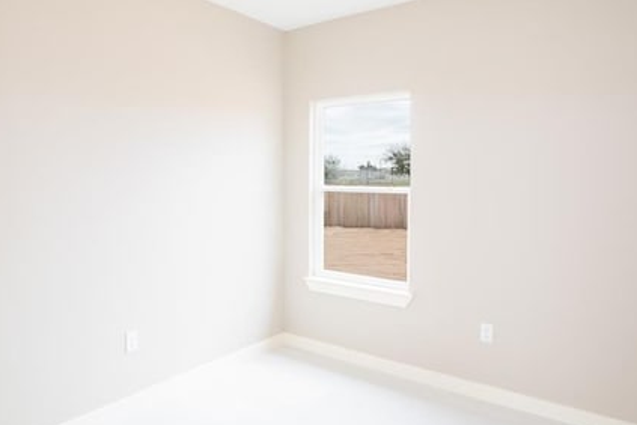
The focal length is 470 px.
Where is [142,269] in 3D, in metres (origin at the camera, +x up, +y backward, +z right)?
(-0.34, -2.85, -1.08)

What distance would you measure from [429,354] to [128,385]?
1927mm

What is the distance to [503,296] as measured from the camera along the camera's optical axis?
3.06m

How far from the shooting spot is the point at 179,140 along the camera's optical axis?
3028 millimetres

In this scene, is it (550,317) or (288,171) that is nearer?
(550,317)

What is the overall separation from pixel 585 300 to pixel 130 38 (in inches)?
117

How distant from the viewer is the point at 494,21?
295cm

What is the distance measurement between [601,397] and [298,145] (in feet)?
8.23

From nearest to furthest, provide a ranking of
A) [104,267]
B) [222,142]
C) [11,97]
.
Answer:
[11,97], [104,267], [222,142]

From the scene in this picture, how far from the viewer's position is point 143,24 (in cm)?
272

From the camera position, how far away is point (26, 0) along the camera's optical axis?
7.05 ft

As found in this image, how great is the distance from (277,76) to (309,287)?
1.74m

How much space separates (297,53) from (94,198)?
2.07 metres

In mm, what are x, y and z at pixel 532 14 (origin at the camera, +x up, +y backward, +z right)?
(1168, -2835, 1244)

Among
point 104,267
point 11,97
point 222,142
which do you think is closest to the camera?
point 11,97

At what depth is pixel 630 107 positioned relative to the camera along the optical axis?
263cm

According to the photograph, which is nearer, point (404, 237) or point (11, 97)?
point (11, 97)

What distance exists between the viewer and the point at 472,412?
298 cm

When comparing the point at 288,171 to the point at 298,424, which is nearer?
the point at 298,424

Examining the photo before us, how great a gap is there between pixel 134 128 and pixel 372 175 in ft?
5.88

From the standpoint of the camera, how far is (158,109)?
113 inches

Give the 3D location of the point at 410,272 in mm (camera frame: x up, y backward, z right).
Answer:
(-399, -3391, 618)

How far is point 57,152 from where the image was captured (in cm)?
235
